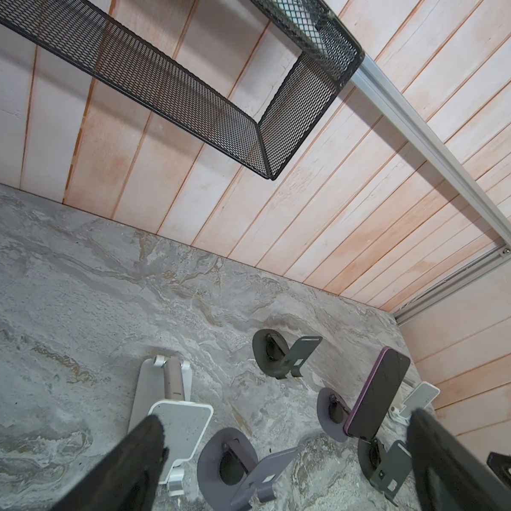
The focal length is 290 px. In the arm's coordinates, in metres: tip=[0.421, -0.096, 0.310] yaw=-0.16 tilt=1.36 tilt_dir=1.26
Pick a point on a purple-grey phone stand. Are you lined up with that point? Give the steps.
Purple-grey phone stand: pixel (232, 474)
Spot straight below the gripper: below the image
Error right in the image ≈ 0.138 m
Error up in the image ≈ 0.067 m
Image right, in the arm's axes = (cos(yaw), sin(yaw)) = (cos(-0.16), sin(-0.16)) = (0.987, -0.159)
Image up, in the arm's axes = (-sin(yaw), cos(yaw)) = (0.159, 0.987)
Move = error right × image right + error up × image up = 0.138 × (0.987, -0.159) + 0.067 × (0.159, 0.987) = (0.147, 0.044) m
Goal = tip + move = (0.421, -0.096) + (0.147, 0.044) = (0.568, -0.052) m
Distance to move = √(0.147² + 0.044²) = 0.153 m
Lined up (within 0.02 m)? 0.153 ≥ 0.02, so no
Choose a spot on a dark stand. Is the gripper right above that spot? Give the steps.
Dark stand: pixel (272, 346)
Spot straight below the gripper: below the image
Error right in the image ≈ 0.187 m
Error up in the image ≈ 0.252 m
Image right, in the arm's axes = (cos(yaw), sin(yaw)) = (cos(-0.16), sin(-0.16)) = (0.987, -0.159)
Image up, in the arm's axes = (-sin(yaw), cos(yaw)) = (0.159, 0.987)
Move = error right × image right + error up × image up = 0.187 × (0.987, -0.159) + 0.252 × (0.159, 0.987) = (0.225, 0.219) m
Goal = tip + move = (0.421, -0.096) + (0.225, 0.219) = (0.646, 0.123) m
Distance to move = √(0.225² + 0.219²) = 0.314 m
Lined up (within 0.02 m)? 0.314 ≥ 0.02, so no
